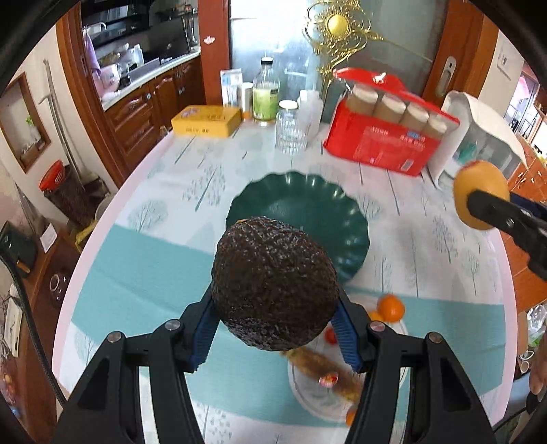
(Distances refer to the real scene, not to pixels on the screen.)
Measure the straight-line distance from point column 204, row 126 to point column 157, row 157.

147 millimetres

is point column 441, row 161 behind point column 152, row 362 depth-wise

yep

what is distance of point column 427, row 348 to the camera

55 millimetres

Which is farther from the spot the photo was taken from, point column 417, row 191 or point column 155, row 203?

point column 417, row 191

Give the depth of point column 204, row 126 relative to the camera.

485 millimetres

